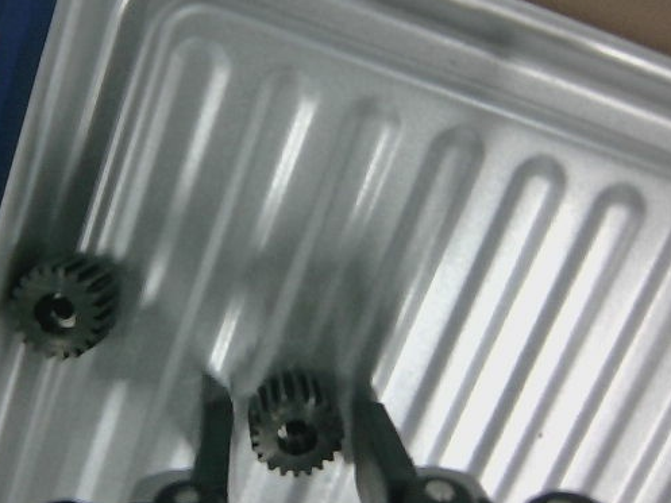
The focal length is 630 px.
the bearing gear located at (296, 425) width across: 0.8 in
